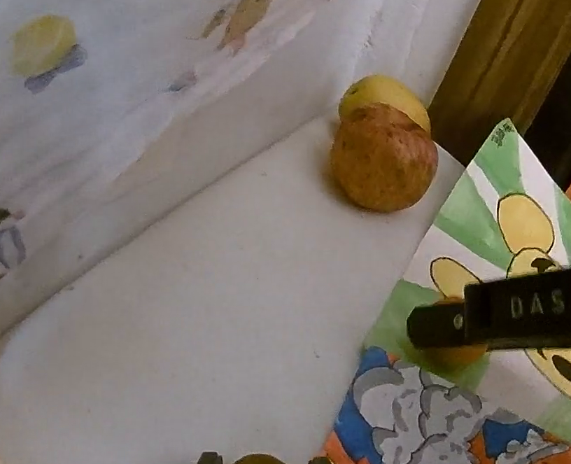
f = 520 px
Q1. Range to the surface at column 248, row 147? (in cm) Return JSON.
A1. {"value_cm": 29.8}

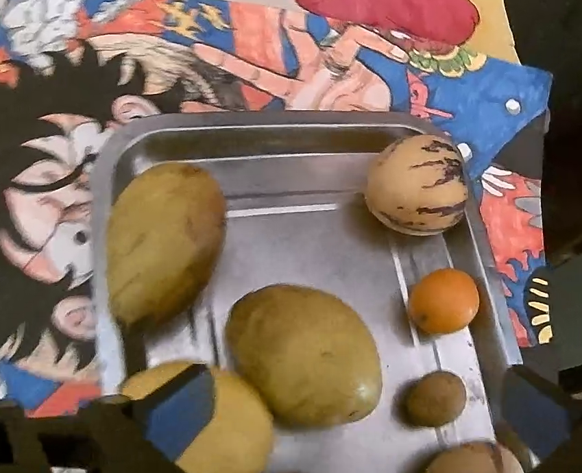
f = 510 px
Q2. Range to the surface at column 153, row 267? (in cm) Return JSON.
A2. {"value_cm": 19.5}

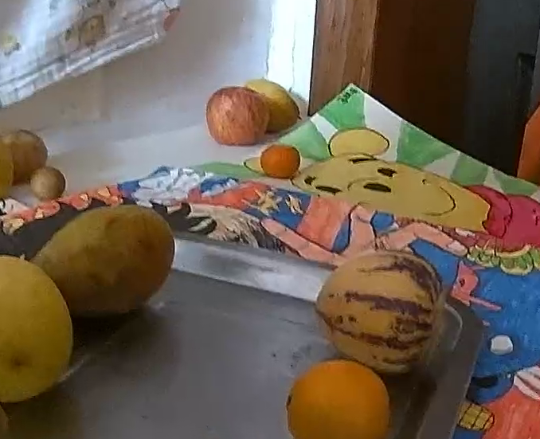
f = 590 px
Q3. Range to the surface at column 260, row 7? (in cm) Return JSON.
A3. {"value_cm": 66.7}

